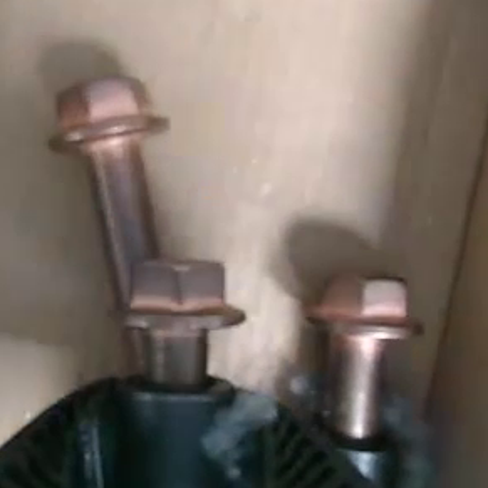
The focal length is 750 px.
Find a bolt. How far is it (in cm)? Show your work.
Position in the image: (363, 314)
Endpoints: (354, 276), (378, 408)
Span in pixels = sqrt((378 - 354)^2 + (408 - 276)^2) = 134 px
Physical span: about 2.3 cm
Distance from the camera = focal length * physical span / span in pixels = 750 * 2.3 / 134 = 12.9 cm
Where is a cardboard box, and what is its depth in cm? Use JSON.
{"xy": [408, 66], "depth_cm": 13.6}
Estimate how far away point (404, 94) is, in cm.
13.6
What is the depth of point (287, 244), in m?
0.137
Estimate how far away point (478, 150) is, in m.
0.139
